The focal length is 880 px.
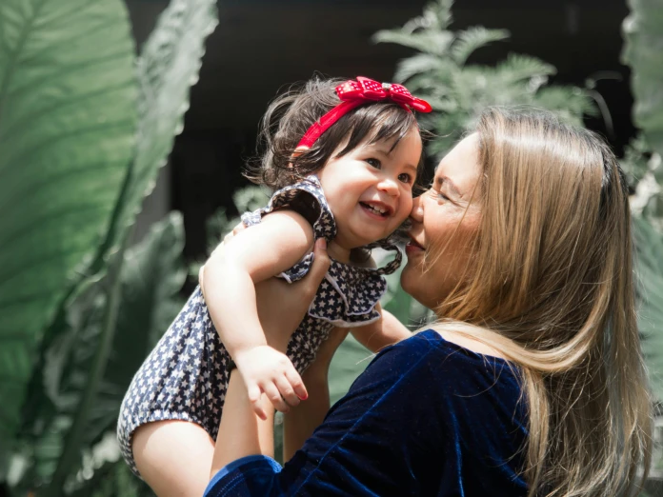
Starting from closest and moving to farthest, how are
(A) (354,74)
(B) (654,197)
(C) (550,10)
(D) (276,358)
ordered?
(D) (276,358)
(B) (654,197)
(C) (550,10)
(A) (354,74)

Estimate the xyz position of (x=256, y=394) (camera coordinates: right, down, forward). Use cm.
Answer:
(-8, 16, 99)

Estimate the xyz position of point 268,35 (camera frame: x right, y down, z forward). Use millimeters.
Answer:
(-359, -1206, 4971)

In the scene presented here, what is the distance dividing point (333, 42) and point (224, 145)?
4.76ft

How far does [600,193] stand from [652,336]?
1160mm

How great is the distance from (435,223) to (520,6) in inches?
143

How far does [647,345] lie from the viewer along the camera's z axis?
217cm

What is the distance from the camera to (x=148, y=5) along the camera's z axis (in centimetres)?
451

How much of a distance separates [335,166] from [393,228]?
0.12m

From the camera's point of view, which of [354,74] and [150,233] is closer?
[150,233]

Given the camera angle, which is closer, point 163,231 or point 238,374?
point 238,374

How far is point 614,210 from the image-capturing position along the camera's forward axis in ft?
3.79

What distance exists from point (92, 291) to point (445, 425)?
103cm

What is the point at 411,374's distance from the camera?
40.5 inches

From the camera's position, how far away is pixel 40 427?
2.13 metres

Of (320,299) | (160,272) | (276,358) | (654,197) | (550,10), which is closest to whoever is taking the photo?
(276,358)

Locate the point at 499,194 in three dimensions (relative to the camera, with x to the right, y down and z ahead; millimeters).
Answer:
(216, -69, 1132)

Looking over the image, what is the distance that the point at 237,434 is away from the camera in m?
1.06

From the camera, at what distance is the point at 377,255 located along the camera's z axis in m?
1.88

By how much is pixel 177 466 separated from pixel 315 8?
145 inches

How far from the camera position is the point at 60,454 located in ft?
6.78

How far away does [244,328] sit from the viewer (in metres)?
1.05

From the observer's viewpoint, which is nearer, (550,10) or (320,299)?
(320,299)
